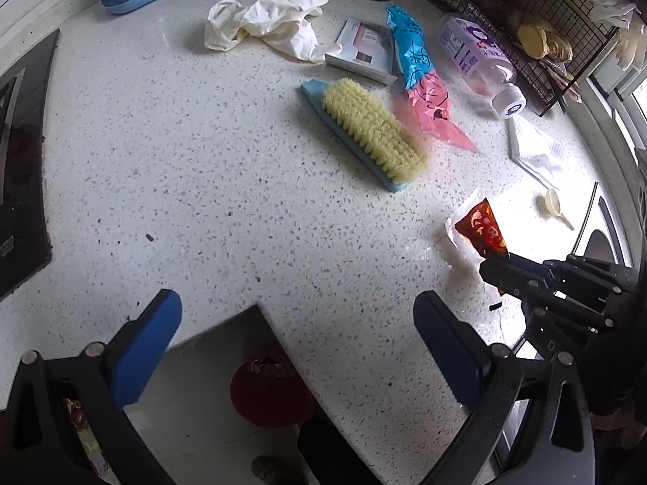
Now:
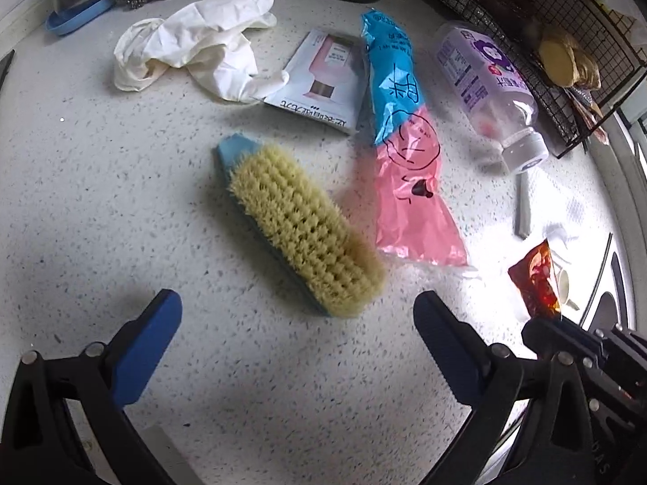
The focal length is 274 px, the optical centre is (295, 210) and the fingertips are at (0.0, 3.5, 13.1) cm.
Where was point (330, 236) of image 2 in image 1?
[392, 129]
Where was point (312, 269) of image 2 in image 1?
[384, 146]
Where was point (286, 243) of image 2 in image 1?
[367, 130]
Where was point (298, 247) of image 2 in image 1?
[374, 133]
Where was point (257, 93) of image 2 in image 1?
[322, 56]
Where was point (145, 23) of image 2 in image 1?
[227, 2]
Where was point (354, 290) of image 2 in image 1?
[411, 162]
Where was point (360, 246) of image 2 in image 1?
[410, 137]
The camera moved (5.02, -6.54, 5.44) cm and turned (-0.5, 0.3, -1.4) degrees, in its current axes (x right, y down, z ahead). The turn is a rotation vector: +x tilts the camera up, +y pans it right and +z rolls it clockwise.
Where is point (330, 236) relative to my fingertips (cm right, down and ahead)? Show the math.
Same point in image 1: (392, 129)
Lens distortion: too large to triangulate
Depth by eye ~ 11.6 cm
Right of the camera = (x - centre x) * depth / focal length = (330 - 295) * 11.6 / 274 = 1.5 cm
Down from the camera = (y - centre y) * depth / focal length = (236 - 210) * 11.6 / 274 = 1.1 cm
From the fingertips = (right, down, depth) - fingertips = (1.5, 1.1, 11.6) - (0.0, 3.5, 13.1) = (1.5, -2.4, -1.5) cm
Between the fingers? no
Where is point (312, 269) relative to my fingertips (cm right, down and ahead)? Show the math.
Same point in image 1: (384, 146)
Lens distortion: small
Without the rotation = (384, 146) rotated by (0.5, -0.3, 1.4) degrees = (384, 146)
Parallax in y = 146 - 269 = -123 px
Pixels from centre = 146 - 210 = -64 px
Depth = (focal length * move down - pixels from centre * move ahead) / parallax = (274 * (-6.54) - (-64) * 5.44) / (-123) = (-1791.96 - (-348.16)) / (-123) = -1443.8 / (-123) = 11.7 cm
Right of the camera = (x - centre x) * depth / focal length = (312 - 295) * 11.7 / 274 = 0.7 cm
Down from the camera = (y - centre y) * depth / focal length = (269 - 210) * 11.7 / 274 = 2.5 cm
From the fingertips = (right, down, depth) - fingertips = (0.7, 2.5, 11.7) - (0.0, 3.5, 13.1) = (0.7, -1.0, -1.4) cm
Between the fingers? maybe
